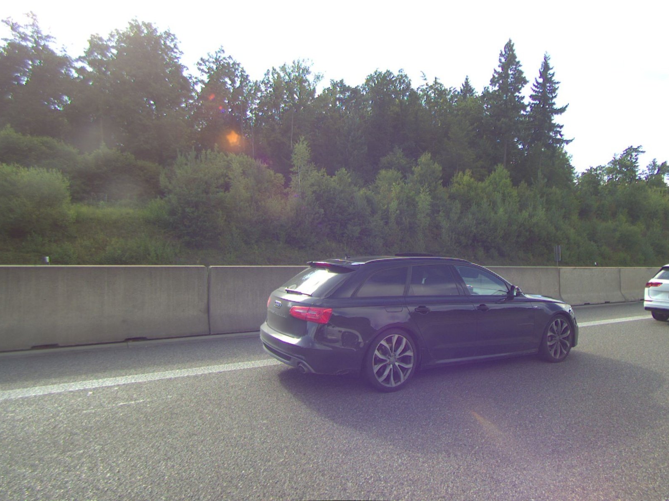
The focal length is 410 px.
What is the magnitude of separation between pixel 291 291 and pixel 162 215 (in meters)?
27.5

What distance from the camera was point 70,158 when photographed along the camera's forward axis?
35.1 metres

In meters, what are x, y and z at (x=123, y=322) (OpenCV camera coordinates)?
(-3.39, 1.12, 6.71)

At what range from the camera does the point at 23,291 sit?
20.1 feet

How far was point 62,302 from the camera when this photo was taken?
633 cm

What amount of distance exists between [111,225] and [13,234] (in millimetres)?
5089

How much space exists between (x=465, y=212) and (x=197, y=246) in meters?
26.8

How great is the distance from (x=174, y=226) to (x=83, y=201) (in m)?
9.22

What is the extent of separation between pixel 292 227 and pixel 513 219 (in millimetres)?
25417

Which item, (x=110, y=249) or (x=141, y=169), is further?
(x=141, y=169)

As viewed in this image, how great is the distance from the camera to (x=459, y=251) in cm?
4060

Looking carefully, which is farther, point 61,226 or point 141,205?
point 141,205

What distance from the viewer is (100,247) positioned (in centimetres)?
2550

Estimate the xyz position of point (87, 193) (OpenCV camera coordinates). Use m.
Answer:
(-19.98, -4.41, 33.99)

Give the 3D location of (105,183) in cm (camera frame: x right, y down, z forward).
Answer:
(-1879, -532, 3441)

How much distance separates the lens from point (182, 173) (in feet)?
94.6

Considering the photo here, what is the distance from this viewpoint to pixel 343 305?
4.34 m

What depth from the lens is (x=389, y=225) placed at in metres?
37.3

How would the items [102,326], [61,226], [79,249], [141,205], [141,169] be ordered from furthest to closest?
[141,169] → [141,205] → [61,226] → [79,249] → [102,326]

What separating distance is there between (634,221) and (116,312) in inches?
3299

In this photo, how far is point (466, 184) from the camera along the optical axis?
158 feet

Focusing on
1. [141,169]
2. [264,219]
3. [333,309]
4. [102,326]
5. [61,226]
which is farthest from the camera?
[141,169]

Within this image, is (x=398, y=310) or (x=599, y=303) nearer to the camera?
(x=398, y=310)
